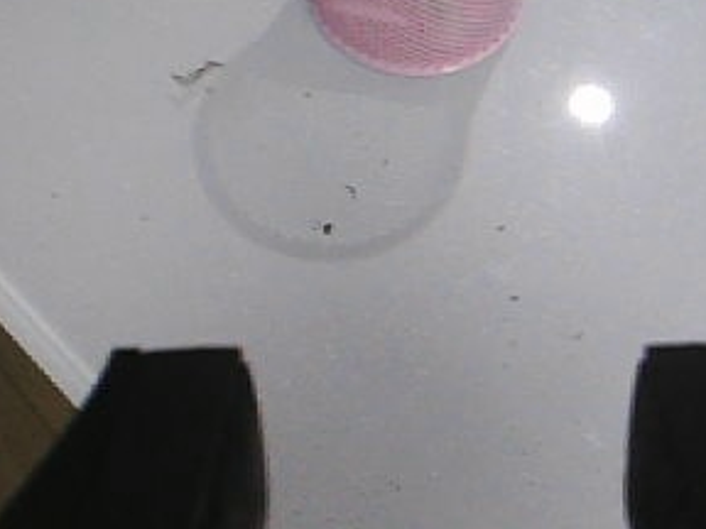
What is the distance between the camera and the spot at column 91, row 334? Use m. 0.386 m
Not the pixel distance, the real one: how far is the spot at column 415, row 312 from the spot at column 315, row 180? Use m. 0.057 m
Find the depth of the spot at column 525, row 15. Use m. 0.438 m
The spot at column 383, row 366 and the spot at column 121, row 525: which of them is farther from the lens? the spot at column 383, row 366
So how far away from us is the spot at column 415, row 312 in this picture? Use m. 0.391 m
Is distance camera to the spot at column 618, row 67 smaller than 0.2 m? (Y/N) N
